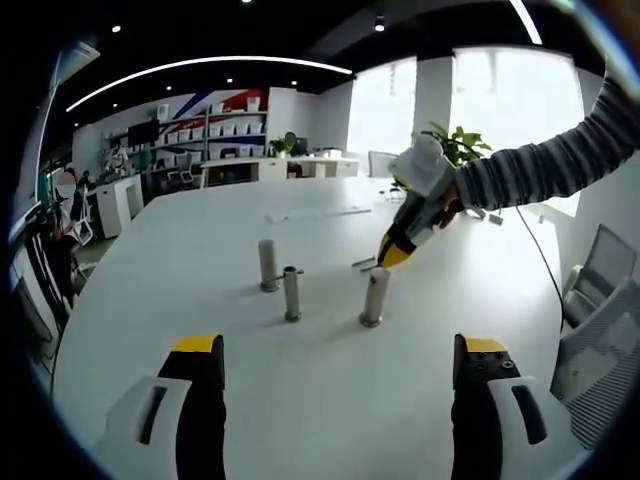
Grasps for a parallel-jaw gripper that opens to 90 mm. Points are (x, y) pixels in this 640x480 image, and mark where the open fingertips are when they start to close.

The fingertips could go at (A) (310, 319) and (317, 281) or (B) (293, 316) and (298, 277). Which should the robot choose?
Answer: B

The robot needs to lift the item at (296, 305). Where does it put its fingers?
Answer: [[274, 295], [308, 294]]

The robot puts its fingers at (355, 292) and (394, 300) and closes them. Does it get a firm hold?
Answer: Yes

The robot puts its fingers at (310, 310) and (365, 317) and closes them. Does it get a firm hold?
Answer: No

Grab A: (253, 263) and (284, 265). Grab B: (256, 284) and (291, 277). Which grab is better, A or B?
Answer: A

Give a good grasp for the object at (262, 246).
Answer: [[251, 266], [285, 263]]

